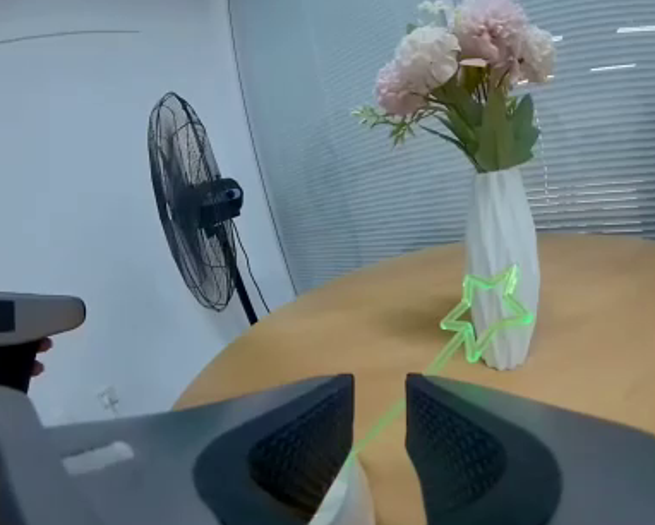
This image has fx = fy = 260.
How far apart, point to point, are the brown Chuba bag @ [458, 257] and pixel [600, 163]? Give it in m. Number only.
not in this picture

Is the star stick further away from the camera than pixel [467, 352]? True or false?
false

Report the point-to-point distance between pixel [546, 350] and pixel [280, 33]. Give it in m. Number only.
1.474

